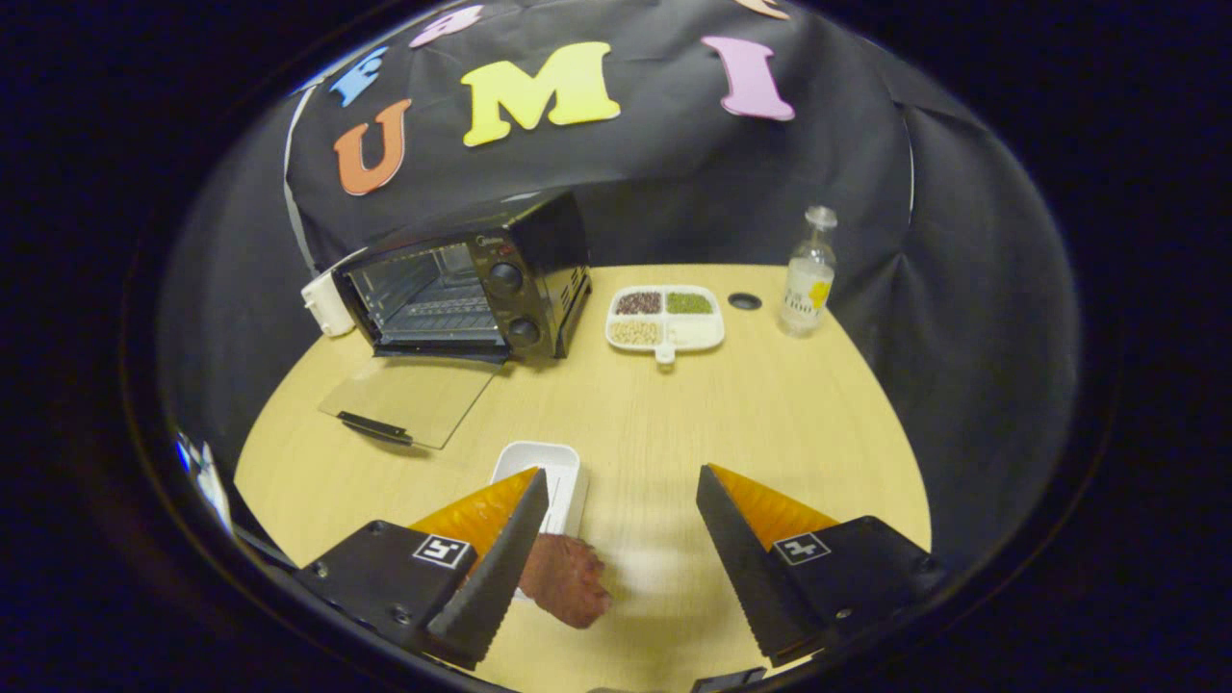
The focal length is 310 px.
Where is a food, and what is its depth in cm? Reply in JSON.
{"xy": [630, 333], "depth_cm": 40.6}
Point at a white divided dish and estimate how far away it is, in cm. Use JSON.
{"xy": [686, 330], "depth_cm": 39.9}
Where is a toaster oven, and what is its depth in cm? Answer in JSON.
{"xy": [468, 287], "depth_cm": 50.8}
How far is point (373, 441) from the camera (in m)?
0.289
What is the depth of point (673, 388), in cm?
33.9
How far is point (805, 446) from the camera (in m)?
0.252
